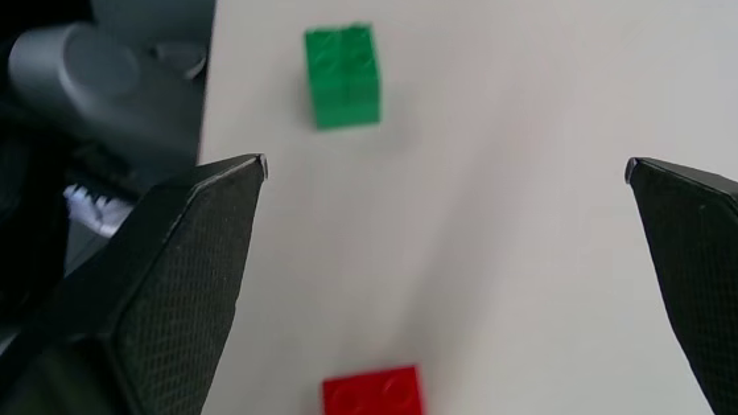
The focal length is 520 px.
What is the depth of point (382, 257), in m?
0.21
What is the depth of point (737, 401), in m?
0.07
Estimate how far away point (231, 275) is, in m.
0.08
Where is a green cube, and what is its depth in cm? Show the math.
Position in the image: (345, 75)
Edge pixels: (338, 28), (349, 127)
Apparent size = √((349 - 338)² + (127 - 28)²) = 100 px
True size ≈ 4.4 cm
Depth = focal length · true size / apparent size = 520 · 4.4 / 100 = 22.9 cm
